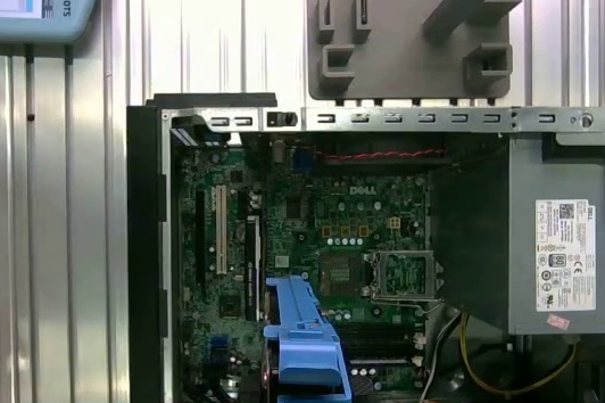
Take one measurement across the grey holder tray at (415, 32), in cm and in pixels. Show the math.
Physical size ~ 20.7 cm
Edge pixels: (308, 21), (507, 21)
Size in pixels = 507 - 308 = 199 px
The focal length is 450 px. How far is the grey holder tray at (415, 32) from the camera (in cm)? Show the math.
Depth = focal length * physical size / size in pixels = 450 * 20.7 / 199 = 46.8 cm
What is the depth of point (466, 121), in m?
0.295
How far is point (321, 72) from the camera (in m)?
0.434
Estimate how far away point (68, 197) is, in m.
0.465
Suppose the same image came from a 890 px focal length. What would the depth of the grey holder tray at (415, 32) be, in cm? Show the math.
Depth = focal length * physical size / size in pixels = 890 * 20.7 / 199 = 92.6 cm
